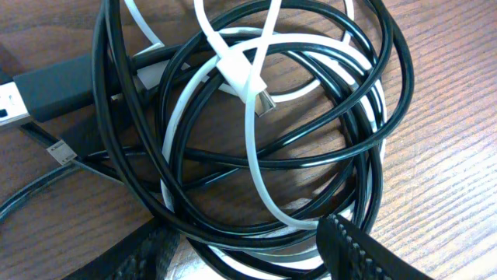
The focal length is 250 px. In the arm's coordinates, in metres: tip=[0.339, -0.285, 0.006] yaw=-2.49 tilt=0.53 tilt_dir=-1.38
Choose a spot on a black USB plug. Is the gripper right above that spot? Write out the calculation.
Black USB plug: pixel (53, 89)
Spot straight below the gripper: (245, 226)
Offset right in the image ≈ -0.063 m
Offset up in the image ≈ 0.048 m
Image right, in the arm's axes = (cos(yaw), sin(yaw)) = (cos(-2.49), sin(-2.49)) = (-0.795, -0.606)
Image up, in the arm's axes = (-sin(yaw), cos(yaw)) = (0.606, -0.795)
Move = offset right · image right + offset up · image up = -0.063 · (-0.795, -0.606) + 0.048 · (0.606, -0.795) = (0.079, 0.000) m
Goal = tip + move = (0.339, -0.285) + (0.079, 0.000) = (0.418, -0.285) m
Distance to move = √(0.079² + 0.000²) = 0.079 m
Lined up (within 0.02 m)? 0.079 ≥ 0.02, so no
